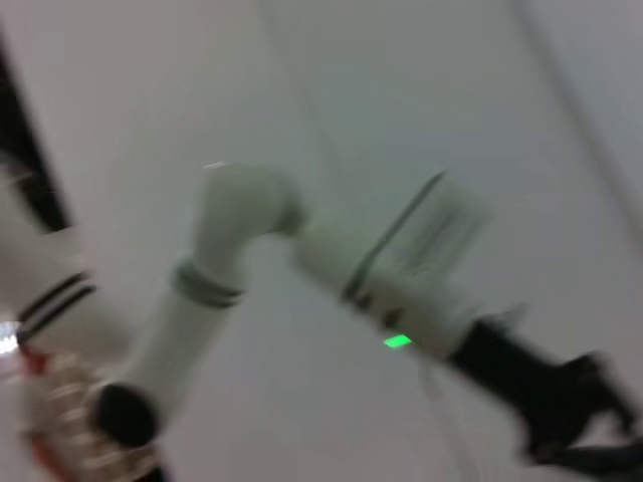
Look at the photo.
Seen from the camera, point (264, 277) lies at a depth of 91.0 cm.
The distance from the camera to point (377, 429) is 87.7 cm.
From the look of it, point (437, 53) is 96.9 cm from the camera.
Looking through the camera, point (525, 112) is about 95.6 cm away.
Along the camera's viewing axis, point (271, 316) is 90.2 cm out.
The Euclidean distance from point (476, 100) to point (377, 429) measures 52.3 cm.
The distance from the camera to point (476, 100) is 95.7 cm.
